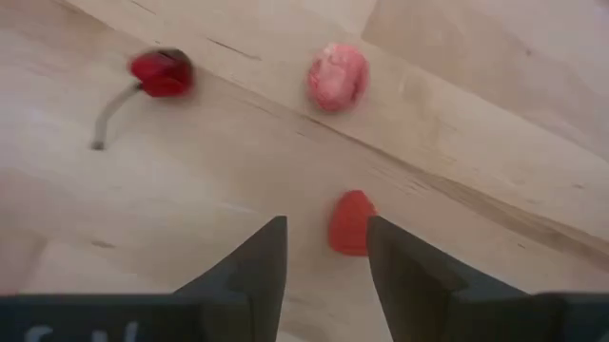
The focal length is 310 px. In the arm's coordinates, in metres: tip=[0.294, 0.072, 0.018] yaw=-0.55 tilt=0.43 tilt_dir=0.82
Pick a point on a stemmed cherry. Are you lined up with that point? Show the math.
Stemmed cherry: pixel (163, 72)
Spot straight below the gripper: (316, 216)
Gap right in the picture ≈ -0.066 m
Gap up in the picture ≈ 0.060 m
Picture right, in the arm's axes = (cos(yaw), sin(yaw)) = (cos(-0.55), sin(-0.55)) = (0.853, -0.523)
Picture up, in the arm's axes = (-sin(yaw), cos(yaw)) = (0.523, 0.853)
Move = gap right × picture right + gap up × picture up = -0.066 × (0.853, -0.523) + 0.060 × (0.523, 0.853) = (-0.025, 0.086) m
New position = tip + move = (0.294, 0.072) + (-0.025, 0.086) = (0.269, 0.158) m
Length of the move = √((-0.025)² + 0.086²) = 0.090 m
Lined up (within 0.02 m)? 0.090 ≥ 0.02, so no
